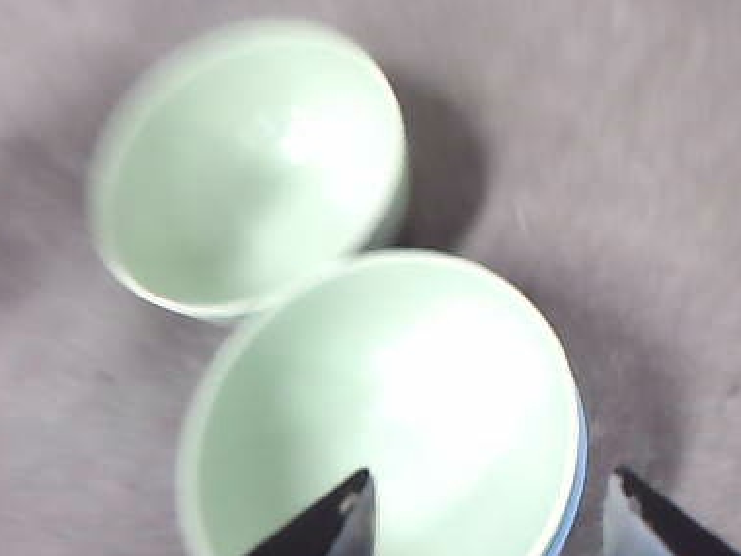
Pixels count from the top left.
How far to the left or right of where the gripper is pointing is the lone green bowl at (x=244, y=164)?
11.5 cm left
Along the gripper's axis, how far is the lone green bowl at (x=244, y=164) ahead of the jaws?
About 29.4 cm
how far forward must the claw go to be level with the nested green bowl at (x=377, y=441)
About 19.4 cm
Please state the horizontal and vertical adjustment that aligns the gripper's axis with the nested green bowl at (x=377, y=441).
4.6 cm left, 10.0 cm down
